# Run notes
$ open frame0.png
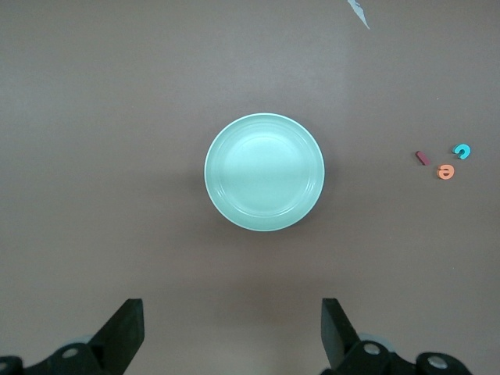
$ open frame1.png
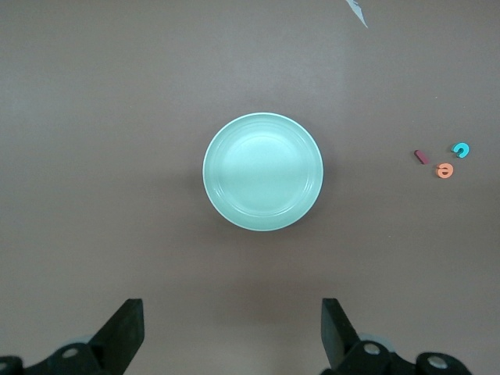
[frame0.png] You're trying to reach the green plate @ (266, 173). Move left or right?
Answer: Right
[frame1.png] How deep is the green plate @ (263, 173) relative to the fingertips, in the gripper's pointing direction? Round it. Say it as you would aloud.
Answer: Thirty-six centimetres
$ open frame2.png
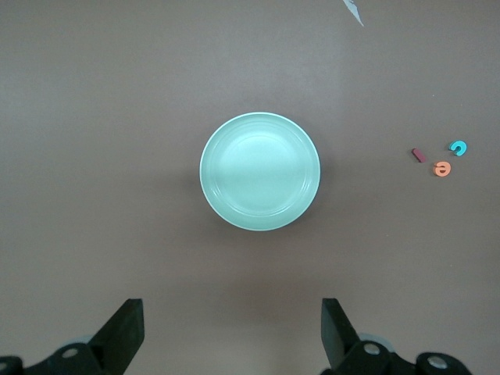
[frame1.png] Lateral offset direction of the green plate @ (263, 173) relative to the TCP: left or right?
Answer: Right
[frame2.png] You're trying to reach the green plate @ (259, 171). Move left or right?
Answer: Right
